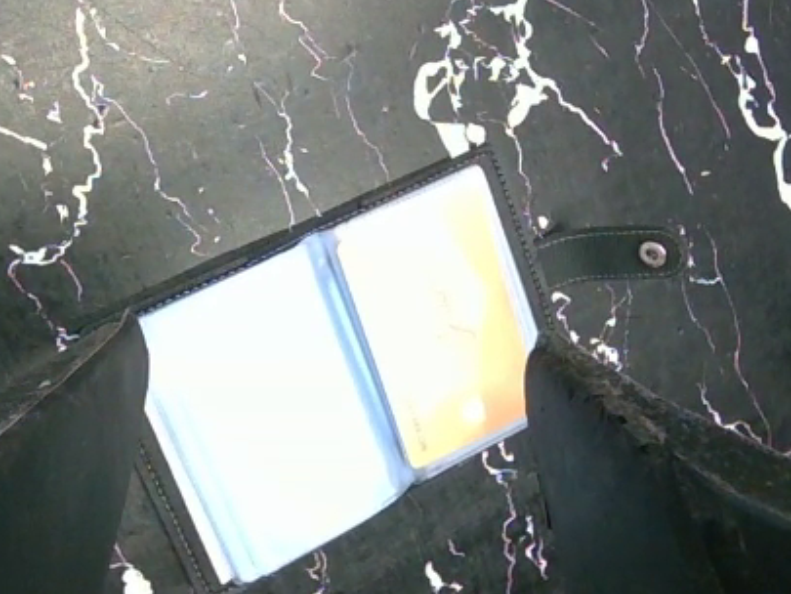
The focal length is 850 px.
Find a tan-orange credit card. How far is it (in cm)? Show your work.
Location: (422, 254)
Edges: (405, 198), (486, 442)
Span in the image = sqrt((486 - 405)^2 + (442 - 198)^2) = 257 px
Physical span ≈ 9.3 cm
Distance from the camera = focal length * physical span / span in the image = 850 * 9.3 / 257 = 30.8 cm
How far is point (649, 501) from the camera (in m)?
0.088
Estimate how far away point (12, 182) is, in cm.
25.1
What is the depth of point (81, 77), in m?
0.256
